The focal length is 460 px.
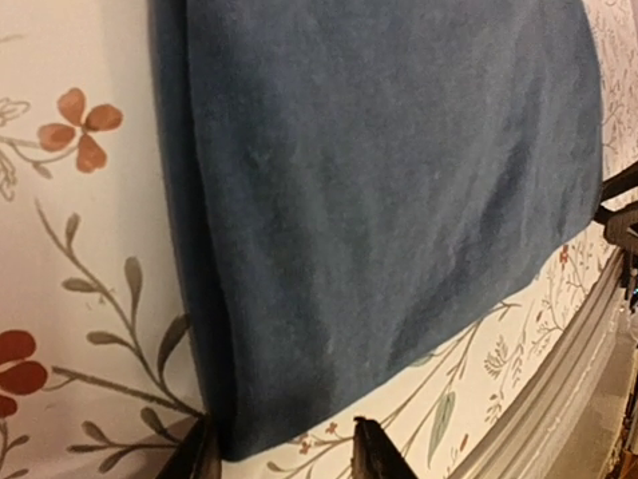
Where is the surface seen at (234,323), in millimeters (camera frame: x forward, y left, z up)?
(96, 18, -18)

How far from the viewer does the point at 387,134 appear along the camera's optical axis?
0.396 feet

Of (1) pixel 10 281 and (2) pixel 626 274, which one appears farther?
(2) pixel 626 274

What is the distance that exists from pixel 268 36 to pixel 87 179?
0.049m

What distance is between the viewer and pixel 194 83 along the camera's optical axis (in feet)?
0.276

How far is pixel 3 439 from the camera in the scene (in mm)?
65

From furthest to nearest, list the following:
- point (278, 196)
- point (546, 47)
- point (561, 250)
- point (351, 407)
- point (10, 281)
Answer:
point (561, 250) > point (546, 47) > point (351, 407) > point (278, 196) > point (10, 281)

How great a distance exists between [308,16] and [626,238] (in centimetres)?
23.6

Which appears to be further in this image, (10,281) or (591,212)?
(591,212)

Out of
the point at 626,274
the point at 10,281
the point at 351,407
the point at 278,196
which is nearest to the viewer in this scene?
the point at 10,281

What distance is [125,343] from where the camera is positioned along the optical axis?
81 millimetres

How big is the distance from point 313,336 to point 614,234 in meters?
0.219

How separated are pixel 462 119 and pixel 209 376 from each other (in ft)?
0.362

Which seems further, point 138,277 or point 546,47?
point 546,47

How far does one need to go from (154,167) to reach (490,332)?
16.1 centimetres

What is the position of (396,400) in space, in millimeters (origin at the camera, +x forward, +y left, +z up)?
(146, -26, -54)

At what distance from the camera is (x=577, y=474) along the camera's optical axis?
1.469ft

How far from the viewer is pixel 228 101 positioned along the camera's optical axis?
0.088 meters

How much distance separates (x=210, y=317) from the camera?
9.4 cm

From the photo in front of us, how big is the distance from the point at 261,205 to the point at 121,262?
0.032m

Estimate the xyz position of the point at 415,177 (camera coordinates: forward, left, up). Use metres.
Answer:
(0.129, -0.028, 0.018)

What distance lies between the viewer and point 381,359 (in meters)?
0.133

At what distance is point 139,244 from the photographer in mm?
82
